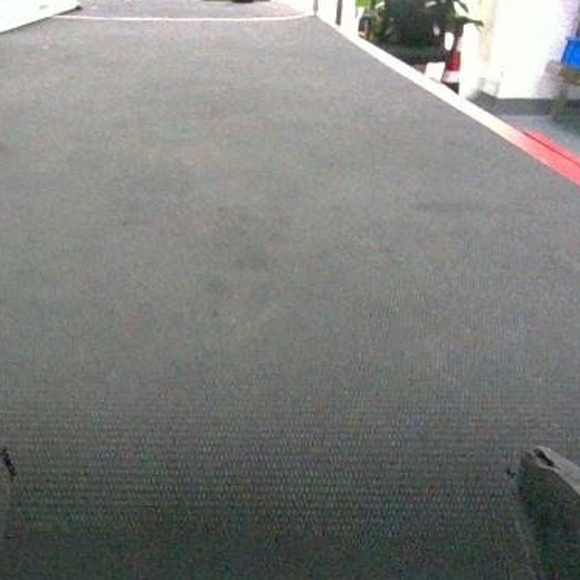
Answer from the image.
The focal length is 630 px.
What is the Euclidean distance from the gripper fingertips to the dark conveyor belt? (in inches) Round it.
The gap is 7 inches.

